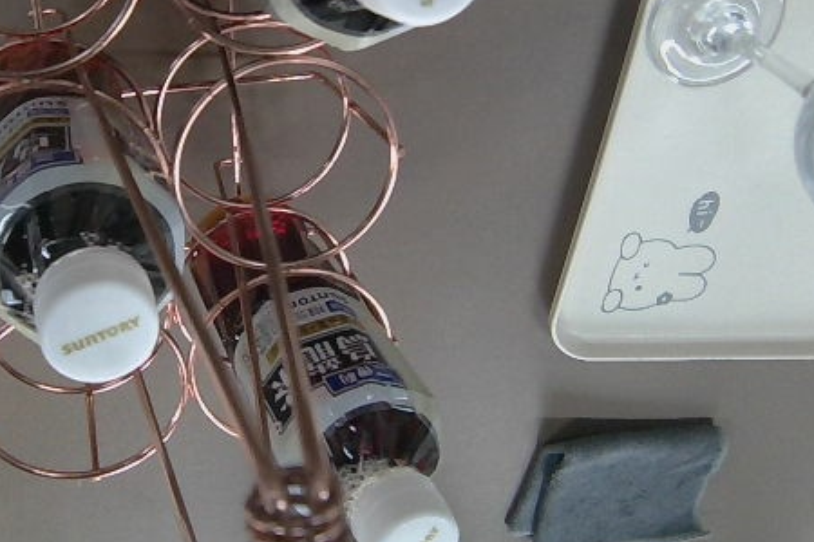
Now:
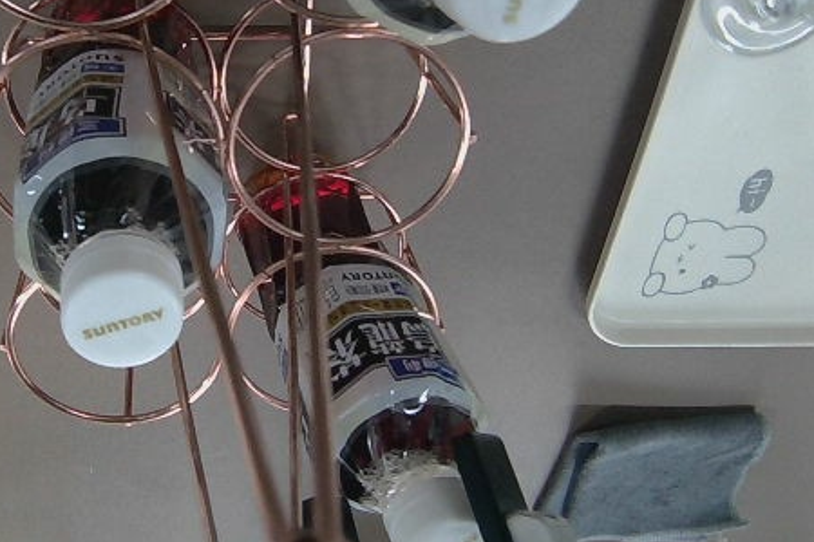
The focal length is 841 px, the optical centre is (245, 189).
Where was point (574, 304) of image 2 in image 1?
[537, 319]
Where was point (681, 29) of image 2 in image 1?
[628, 61]
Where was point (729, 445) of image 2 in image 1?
[689, 456]
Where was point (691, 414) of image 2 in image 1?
[653, 426]
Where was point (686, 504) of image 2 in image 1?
[651, 515]
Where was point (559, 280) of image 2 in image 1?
[522, 297]
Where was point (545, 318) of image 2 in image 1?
[511, 334]
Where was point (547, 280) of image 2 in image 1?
[512, 297]
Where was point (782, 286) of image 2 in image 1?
[733, 302]
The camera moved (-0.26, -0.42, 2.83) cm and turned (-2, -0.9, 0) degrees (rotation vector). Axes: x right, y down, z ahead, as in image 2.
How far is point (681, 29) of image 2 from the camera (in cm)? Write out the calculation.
Match in image 1: (628, 61)
Lens distortion: small
With the camera's turn undone = (628, 61) rotated by (2, 0.9, 0) degrees = (646, 30)
Disparity in x = 646 - 681 = -35 px
Pixels from centre = 646 - 245 = 401 px
Depth = (focal length * move right - pixels from centre * move ahead) / disparity = (841 * (-0.26) - 401 * 2.83) / (-35) = (-218.66 - 1134.83) / (-35) = -1353.49 / (-35) = 38.7 cm
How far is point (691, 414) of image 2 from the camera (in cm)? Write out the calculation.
Match in image 1: (653, 426)
Lens distortion: small
With the camera's turn undone = (653, 426) rotated by (2, 0.9, 0) degrees = (666, 396)
Disparity in x = 666 - 691 = -25 px
Pixels from centre = 666 - 245 = 421 px
Depth = (focal length * move right - pixels from centre * move ahead) / disparity = (841 * (-0.26) - 421 * 2.83) / (-25) = (-218.66 - 1191.43) / (-25) = -1410.09 / (-25) = 56.4 cm
